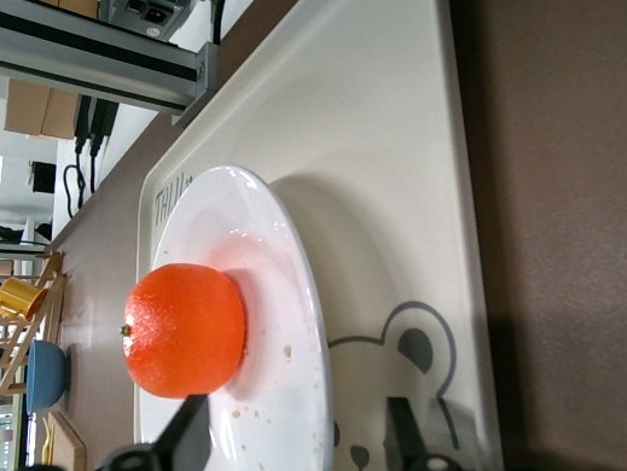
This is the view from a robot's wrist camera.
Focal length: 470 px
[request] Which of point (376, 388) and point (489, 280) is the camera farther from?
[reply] I think point (376, 388).
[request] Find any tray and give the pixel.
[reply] (364, 116)
